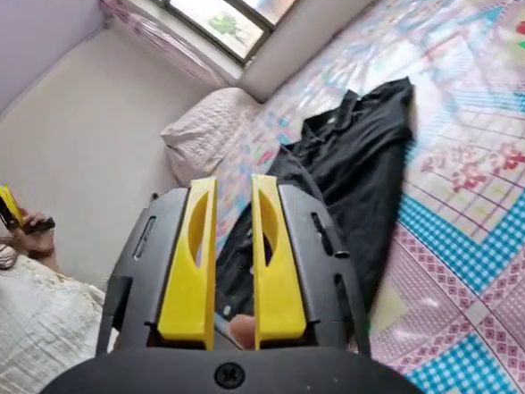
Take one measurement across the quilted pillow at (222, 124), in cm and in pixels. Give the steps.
Physical size ≈ 117.3 cm
Opposite edges: (169, 165), (255, 100)
Size in pixels = √((255 - 169)² + (165 - 100)²) = 108 px
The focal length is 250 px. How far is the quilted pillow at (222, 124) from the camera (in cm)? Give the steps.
Distance from the camera = focal length · physical size / size in pixels = 250 · 117.3 / 108 = 271.5 cm
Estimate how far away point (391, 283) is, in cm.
27.6
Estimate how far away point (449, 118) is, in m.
0.331
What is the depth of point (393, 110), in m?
0.448
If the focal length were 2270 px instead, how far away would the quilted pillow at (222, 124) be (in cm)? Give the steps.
Distance from the camera = focal length · physical size / size in pixels = 2270 · 117.3 / 108 = 2465.5 cm
